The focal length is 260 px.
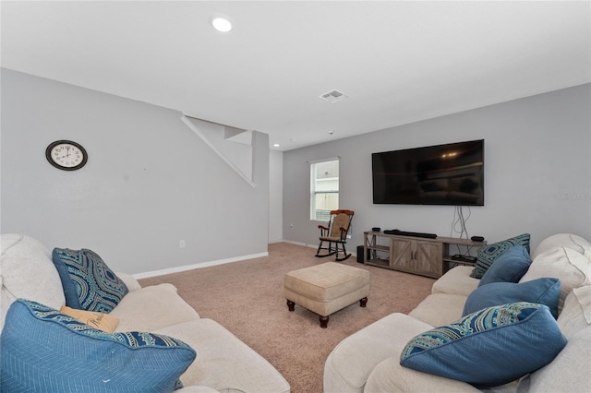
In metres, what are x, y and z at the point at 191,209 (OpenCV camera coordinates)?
(-1.71, 0.22, 4.23)

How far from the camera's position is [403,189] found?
4.52 meters

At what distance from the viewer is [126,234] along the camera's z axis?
11.8 feet

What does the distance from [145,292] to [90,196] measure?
2.14m

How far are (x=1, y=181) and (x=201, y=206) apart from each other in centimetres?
226

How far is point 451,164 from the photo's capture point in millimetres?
3971

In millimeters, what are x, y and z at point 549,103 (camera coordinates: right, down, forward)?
(3194, -1165, 3230)

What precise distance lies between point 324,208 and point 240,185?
2.22m

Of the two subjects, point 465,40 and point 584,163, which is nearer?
point 465,40

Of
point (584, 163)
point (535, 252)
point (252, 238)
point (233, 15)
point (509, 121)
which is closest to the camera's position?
point (233, 15)

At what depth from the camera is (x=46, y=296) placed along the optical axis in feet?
4.22

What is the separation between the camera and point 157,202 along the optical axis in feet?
12.7

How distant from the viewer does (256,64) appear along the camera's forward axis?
2605mm

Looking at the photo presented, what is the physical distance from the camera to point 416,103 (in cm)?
363

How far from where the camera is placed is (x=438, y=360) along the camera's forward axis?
885 millimetres

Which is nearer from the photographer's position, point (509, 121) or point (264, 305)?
point (264, 305)

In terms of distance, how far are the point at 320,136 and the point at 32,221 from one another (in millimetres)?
4663

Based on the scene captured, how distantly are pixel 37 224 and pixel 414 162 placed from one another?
17.3ft

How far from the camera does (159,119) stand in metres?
3.87

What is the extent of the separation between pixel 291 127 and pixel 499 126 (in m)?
3.20

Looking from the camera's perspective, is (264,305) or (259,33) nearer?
(259,33)

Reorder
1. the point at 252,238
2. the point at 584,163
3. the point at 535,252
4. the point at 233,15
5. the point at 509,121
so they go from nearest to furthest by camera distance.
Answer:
the point at 233,15 → the point at 535,252 → the point at 584,163 → the point at 509,121 → the point at 252,238

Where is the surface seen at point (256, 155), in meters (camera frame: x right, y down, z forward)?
(-0.79, -0.83, 5.17)
